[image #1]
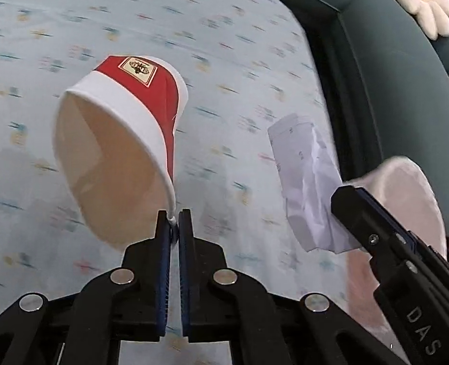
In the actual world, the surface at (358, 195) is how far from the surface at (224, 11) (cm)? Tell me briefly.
Roughly 30.1 cm in a straight line.
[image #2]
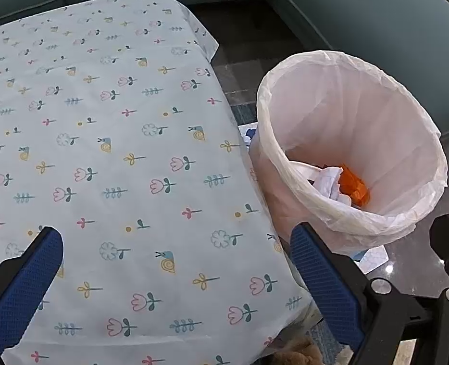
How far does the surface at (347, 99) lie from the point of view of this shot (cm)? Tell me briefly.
It's roughly 40.7 cm from the lens.
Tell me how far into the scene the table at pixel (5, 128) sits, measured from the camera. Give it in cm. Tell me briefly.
28.2 cm.
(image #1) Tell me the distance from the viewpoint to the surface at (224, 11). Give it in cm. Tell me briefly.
I'd say 33.6 cm.
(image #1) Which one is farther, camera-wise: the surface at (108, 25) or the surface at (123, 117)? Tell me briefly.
The surface at (108, 25) sits farther back.
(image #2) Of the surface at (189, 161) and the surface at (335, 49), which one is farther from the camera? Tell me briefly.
It would be the surface at (335, 49).
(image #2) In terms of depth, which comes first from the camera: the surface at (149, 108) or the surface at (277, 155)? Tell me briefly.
Should be the surface at (277, 155).
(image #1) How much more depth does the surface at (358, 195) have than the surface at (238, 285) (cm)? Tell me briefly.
Depth difference is 6.8 cm.
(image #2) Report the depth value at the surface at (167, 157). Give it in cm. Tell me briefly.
About 28.8 cm.
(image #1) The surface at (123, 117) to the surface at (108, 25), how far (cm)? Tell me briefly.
Close to 22.0 cm.
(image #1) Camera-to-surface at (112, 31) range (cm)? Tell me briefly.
Depth: 24.9 cm.
